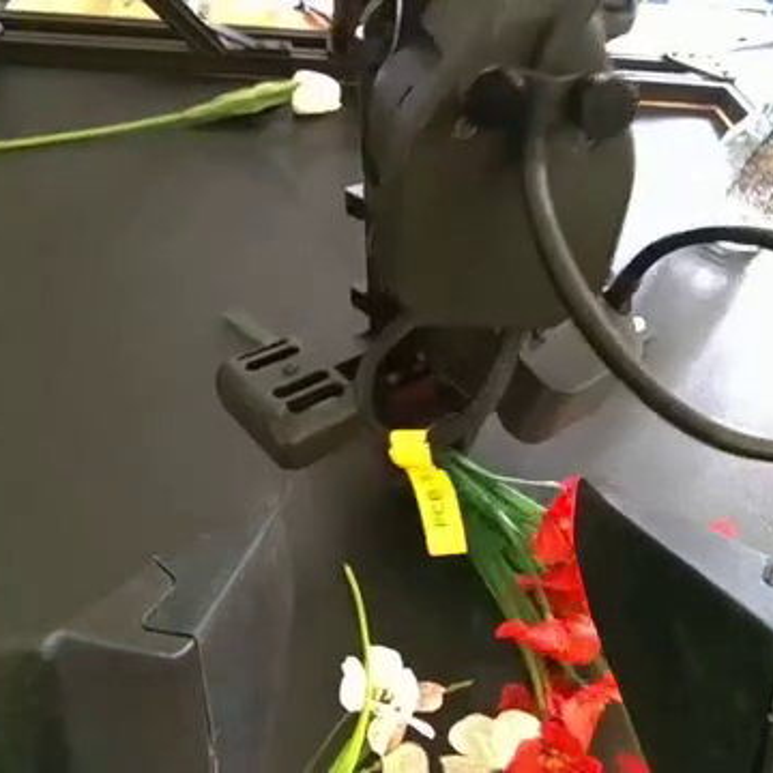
In a 180-degree rotated copy of this photo, is the gripper to the left of the red flower near (565, 640)?
no

If this photo were rotated 90 degrees counterclockwise, would the red flower near (565, 640) end up nearer the top or bottom?
top

